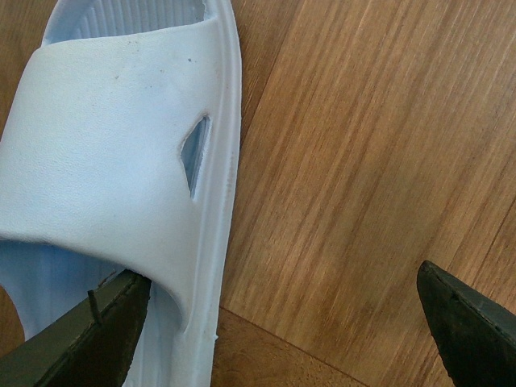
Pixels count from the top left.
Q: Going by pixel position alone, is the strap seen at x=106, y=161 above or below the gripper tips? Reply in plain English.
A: In the camera image, the strap seen at x=106, y=161 is above the gripper tips.
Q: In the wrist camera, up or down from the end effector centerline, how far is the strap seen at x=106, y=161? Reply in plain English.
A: In the gripper's frame, the strap seen at x=106, y=161 sits relative to its pointing line, up or down, at 3.4 centimetres up.
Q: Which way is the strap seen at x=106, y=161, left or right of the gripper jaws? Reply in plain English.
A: In the photo, the strap seen at x=106, y=161 is found to the left of the gripper.
